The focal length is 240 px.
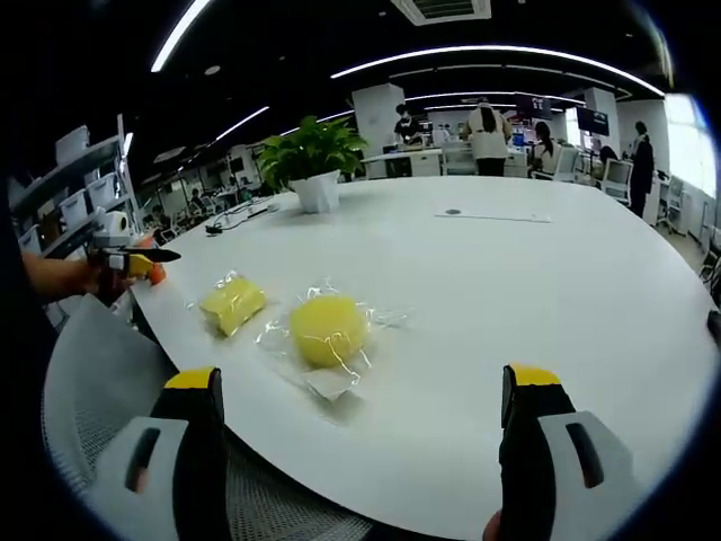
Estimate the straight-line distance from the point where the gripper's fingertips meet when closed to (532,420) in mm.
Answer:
89

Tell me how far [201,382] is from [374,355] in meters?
0.18

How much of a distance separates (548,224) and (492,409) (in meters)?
0.46

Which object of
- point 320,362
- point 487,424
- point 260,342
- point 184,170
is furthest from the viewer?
point 184,170

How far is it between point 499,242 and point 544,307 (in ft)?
0.61

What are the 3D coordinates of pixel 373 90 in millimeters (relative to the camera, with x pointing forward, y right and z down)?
(4405, 261, -4072)

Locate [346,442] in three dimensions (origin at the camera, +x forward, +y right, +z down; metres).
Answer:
(0.152, -0.013, 0.141)

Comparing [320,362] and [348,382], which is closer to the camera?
[348,382]

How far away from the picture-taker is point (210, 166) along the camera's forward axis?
4795mm

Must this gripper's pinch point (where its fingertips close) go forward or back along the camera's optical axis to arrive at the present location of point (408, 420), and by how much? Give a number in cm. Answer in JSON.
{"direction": "forward", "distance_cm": 3.3}

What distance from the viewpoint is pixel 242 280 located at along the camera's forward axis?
35.2 cm

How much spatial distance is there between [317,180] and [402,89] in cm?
584.5

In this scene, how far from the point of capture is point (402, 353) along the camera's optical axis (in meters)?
0.23

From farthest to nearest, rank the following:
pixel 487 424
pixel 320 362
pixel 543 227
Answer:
pixel 543 227, pixel 320 362, pixel 487 424

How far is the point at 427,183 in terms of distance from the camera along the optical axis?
0.92m

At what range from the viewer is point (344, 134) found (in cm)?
69.1

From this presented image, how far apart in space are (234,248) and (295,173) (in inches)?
12.12

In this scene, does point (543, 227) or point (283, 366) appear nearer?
point (283, 366)

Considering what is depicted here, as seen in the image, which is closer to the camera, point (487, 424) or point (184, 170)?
point (487, 424)

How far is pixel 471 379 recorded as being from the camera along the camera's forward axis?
0.591 ft

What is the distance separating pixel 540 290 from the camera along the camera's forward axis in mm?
252

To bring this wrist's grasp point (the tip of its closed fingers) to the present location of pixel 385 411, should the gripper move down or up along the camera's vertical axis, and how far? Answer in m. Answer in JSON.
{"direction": "down", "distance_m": 0.067}

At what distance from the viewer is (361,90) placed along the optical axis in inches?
176.02

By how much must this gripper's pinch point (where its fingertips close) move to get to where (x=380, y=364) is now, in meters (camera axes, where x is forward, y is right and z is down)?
(0.092, 0.006, 0.042)

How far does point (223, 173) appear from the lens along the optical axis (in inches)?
196.61

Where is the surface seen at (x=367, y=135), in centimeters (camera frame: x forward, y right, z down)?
(494.2, 13.1, -304.0)

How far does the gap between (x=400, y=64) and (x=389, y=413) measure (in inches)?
211.44
